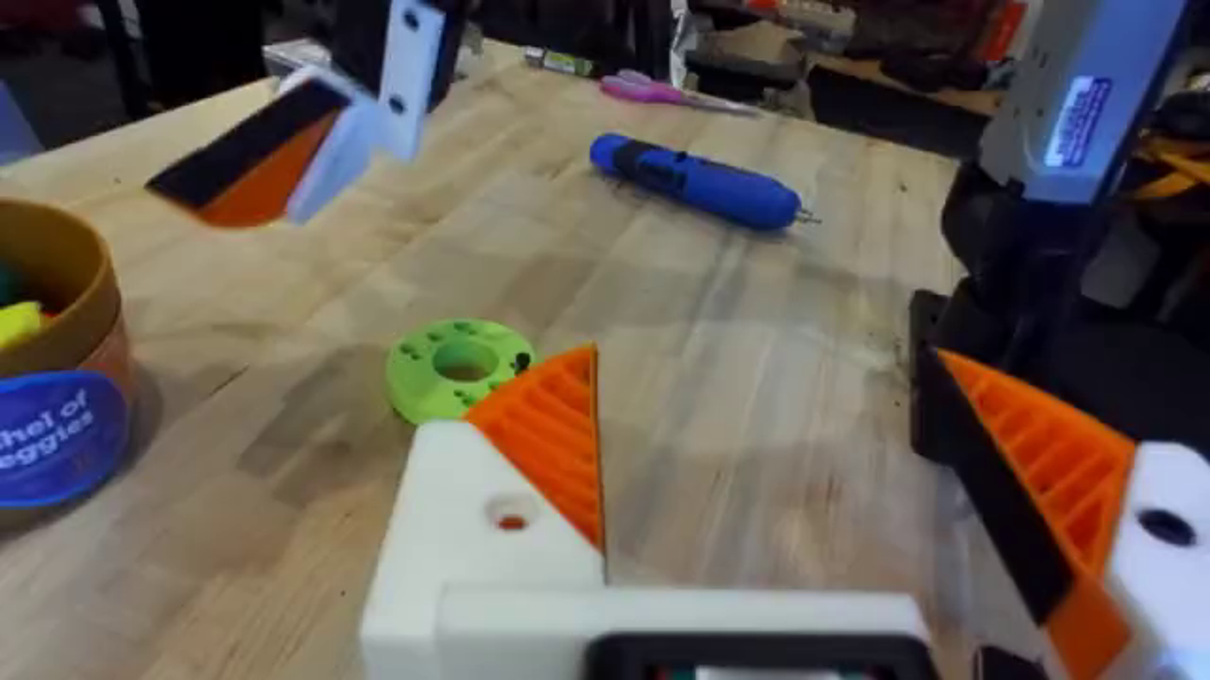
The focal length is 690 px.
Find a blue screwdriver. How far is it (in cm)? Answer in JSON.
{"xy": [745, 197], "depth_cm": 61.4}
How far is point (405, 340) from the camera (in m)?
0.408
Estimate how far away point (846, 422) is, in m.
0.439
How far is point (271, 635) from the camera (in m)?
0.280
